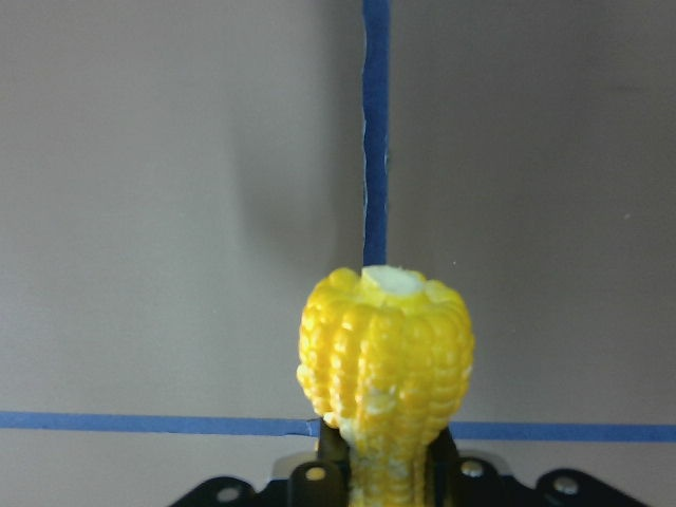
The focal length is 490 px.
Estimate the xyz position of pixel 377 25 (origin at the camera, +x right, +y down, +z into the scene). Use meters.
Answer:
(0.014, -0.088, 0.187)

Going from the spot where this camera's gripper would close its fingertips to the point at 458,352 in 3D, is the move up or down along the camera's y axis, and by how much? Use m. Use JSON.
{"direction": "up", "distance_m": 0.033}

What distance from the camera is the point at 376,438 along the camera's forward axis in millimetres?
127

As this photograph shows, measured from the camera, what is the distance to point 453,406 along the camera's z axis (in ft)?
0.424

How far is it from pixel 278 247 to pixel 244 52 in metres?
0.080

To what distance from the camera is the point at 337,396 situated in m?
0.126

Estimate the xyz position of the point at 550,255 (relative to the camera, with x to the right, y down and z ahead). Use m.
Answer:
(0.089, 0.000, 0.208)

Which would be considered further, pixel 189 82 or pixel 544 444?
pixel 544 444

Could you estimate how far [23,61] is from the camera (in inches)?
7.83

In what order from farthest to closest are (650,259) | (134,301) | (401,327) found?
1. (134,301)
2. (650,259)
3. (401,327)

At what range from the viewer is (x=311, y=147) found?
0.661 ft

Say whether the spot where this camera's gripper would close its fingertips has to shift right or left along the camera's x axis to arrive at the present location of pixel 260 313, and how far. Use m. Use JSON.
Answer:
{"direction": "left", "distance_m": 0.049}

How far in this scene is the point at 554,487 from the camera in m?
0.107

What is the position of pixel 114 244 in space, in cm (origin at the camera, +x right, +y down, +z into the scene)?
(-10.1, -0.5, 22.0)

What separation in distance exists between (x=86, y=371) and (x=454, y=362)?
7.70 inches

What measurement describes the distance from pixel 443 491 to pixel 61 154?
198 mm

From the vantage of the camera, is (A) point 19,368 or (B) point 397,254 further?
(A) point 19,368

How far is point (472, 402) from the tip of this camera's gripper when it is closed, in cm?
8.8

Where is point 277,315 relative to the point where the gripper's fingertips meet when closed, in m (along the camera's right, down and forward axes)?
(-0.042, -0.030, 0.065)

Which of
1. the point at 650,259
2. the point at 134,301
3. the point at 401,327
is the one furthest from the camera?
the point at 134,301

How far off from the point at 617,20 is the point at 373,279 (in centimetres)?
14.0

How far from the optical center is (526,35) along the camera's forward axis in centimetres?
18.4

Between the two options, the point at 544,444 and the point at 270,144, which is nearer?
the point at 270,144

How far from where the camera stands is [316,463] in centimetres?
11.8

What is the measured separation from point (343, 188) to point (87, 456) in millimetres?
196

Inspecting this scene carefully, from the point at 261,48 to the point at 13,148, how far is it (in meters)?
0.117

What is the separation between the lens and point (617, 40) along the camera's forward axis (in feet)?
0.598
